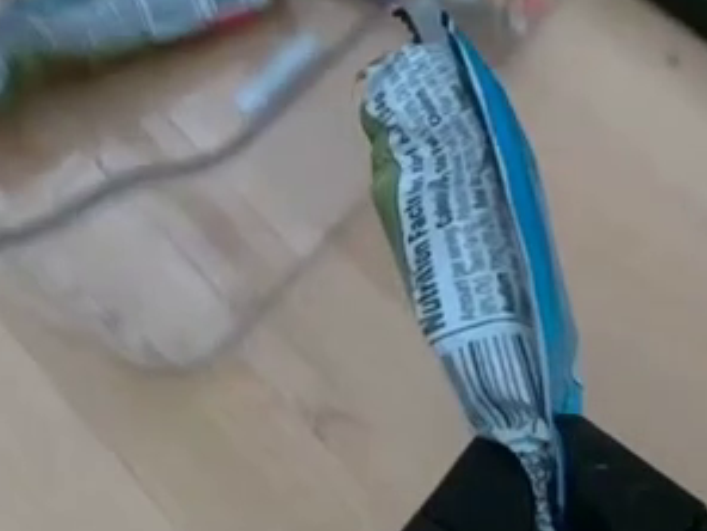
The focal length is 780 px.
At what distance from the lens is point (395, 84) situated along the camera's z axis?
0.12 meters

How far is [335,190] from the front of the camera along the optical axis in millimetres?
275

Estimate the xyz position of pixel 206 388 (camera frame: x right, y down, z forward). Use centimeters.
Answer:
(-4.5, 3.9, 24.9)

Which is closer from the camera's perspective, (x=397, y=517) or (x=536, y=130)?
(x=397, y=517)

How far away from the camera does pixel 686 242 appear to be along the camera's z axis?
9.83 inches

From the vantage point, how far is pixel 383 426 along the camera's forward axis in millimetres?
234

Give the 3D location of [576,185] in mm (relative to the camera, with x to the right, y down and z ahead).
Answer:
(78, -28, 265)

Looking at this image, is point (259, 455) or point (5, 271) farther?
point (5, 271)

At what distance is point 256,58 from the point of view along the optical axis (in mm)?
307

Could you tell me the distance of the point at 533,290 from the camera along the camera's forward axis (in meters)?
0.10

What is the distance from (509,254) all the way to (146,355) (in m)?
0.18

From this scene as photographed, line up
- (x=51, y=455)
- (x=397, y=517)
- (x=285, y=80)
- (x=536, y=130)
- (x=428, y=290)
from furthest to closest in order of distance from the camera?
1. (x=285, y=80)
2. (x=536, y=130)
3. (x=51, y=455)
4. (x=397, y=517)
5. (x=428, y=290)

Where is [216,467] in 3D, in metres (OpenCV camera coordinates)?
(-0.041, 0.061, 0.239)

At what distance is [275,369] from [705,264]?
14.4 cm

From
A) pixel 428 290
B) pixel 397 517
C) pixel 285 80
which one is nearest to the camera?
pixel 428 290

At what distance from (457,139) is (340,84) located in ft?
0.61

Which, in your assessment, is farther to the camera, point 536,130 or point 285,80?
point 285,80

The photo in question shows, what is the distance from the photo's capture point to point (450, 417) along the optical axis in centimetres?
23.3

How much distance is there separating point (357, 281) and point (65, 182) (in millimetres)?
111

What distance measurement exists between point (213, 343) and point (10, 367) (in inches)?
2.56

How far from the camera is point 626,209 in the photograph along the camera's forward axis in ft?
0.85

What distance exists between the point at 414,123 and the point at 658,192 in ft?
0.56

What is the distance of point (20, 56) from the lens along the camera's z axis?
0.945ft
